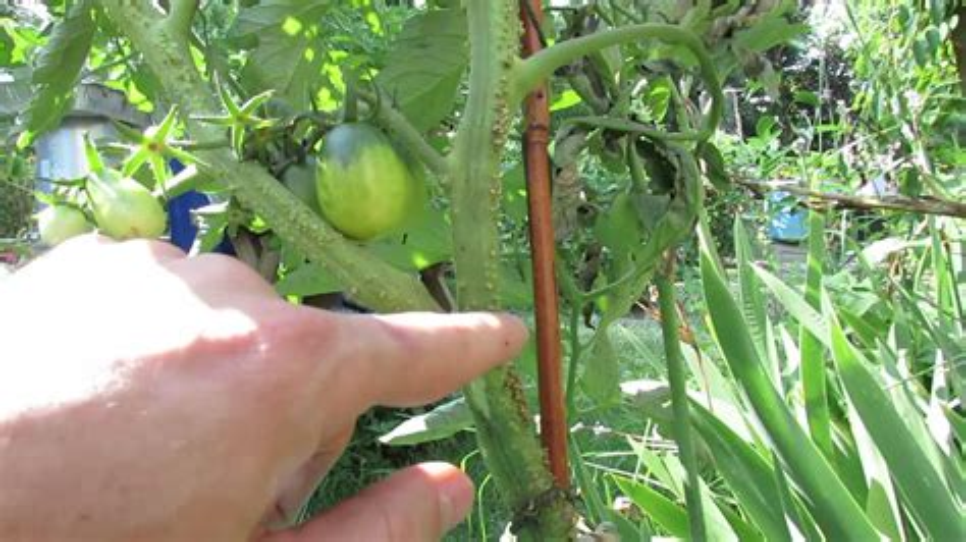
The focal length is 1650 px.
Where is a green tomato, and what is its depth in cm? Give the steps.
Location: (365, 184)
Opposite edges: (335, 129), (392, 231)
Span in the image = √((392 − 335)² + (231 − 129)²) = 117 px
Actual span ≈ 5.0 cm
Depth = focal length × actual span / span in the image = 1650 × 5.0 / 117 = 70.5 cm
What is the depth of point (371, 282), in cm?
71.8
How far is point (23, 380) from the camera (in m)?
0.602
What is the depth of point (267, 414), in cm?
59.9
